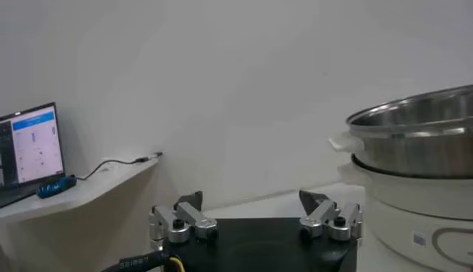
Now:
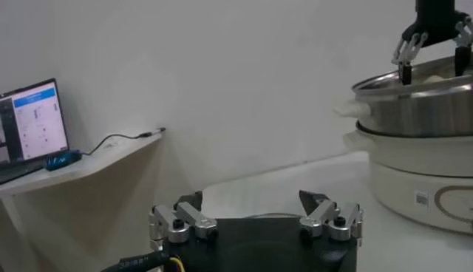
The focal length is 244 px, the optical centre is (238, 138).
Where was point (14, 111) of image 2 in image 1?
[12, 133]
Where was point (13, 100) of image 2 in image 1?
[12, 122]
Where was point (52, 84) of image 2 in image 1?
[52, 108]
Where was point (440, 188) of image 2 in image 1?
[437, 229]
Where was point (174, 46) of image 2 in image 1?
[172, 73]
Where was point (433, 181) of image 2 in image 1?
[430, 221]
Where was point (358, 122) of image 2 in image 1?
[353, 155]
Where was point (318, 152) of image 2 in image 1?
[315, 179]
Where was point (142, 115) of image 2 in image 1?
[139, 140]
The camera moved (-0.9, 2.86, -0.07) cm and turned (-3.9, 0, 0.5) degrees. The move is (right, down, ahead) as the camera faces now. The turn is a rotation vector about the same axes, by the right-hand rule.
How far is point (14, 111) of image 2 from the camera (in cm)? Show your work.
Same point in image 1: (12, 133)
Lens distortion: small
Without the rotation = (12, 133) rotated by (3.9, 0, -0.5) degrees = (11, 118)
Disparity in y = 118 - 111 = 7 px, too small to triangulate
Depth by eye ~ 81.5 cm
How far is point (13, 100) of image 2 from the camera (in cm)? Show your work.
Same point in image 1: (12, 122)
Lens distortion: small
Without the rotation = (12, 122) rotated by (3.9, 0, -0.5) degrees = (10, 107)
Disparity in y = 107 - 100 = 7 px, too small to triangulate
Depth by eye ~ 81.6 cm
